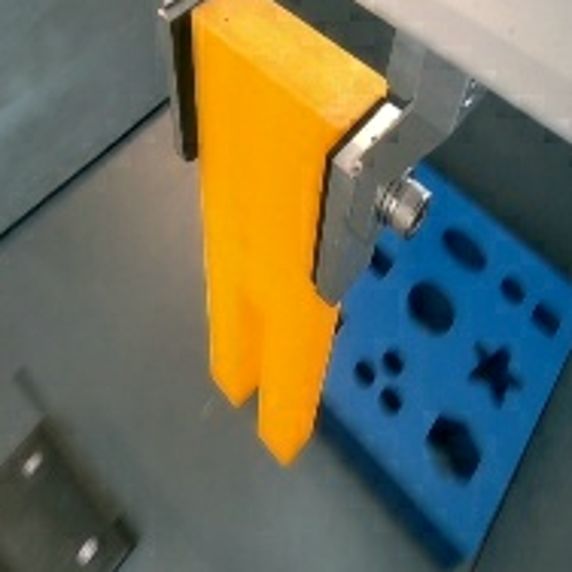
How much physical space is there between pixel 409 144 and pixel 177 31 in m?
0.066

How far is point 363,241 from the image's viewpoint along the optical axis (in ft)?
0.398

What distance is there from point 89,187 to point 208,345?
8.20 inches

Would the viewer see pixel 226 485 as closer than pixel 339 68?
No

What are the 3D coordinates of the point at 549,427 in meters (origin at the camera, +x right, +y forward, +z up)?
(0.235, 0.445, -0.095)

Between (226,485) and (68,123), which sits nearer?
(226,485)

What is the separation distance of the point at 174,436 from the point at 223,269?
0.886 feet

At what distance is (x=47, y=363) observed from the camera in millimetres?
429

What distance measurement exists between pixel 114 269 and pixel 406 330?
29.0 cm

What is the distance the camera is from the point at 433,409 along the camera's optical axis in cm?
39.8

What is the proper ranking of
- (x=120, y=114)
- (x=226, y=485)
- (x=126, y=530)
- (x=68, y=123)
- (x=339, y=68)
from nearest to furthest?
(x=339, y=68) → (x=126, y=530) → (x=226, y=485) → (x=68, y=123) → (x=120, y=114)

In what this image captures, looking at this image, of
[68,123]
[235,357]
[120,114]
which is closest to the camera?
[235,357]

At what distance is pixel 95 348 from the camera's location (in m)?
0.441

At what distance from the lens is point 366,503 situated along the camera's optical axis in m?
0.410

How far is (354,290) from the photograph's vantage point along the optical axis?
1.442 ft

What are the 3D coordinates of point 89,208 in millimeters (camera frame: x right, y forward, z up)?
(-216, 506, 64)

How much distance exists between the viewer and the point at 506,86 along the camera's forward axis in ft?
0.242

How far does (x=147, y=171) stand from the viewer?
53.5 cm

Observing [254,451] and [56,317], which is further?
[56,317]

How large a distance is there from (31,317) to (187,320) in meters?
0.153

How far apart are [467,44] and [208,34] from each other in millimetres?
72

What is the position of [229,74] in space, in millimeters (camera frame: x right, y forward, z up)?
(-15, 125, 42)

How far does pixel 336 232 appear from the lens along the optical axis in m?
0.120
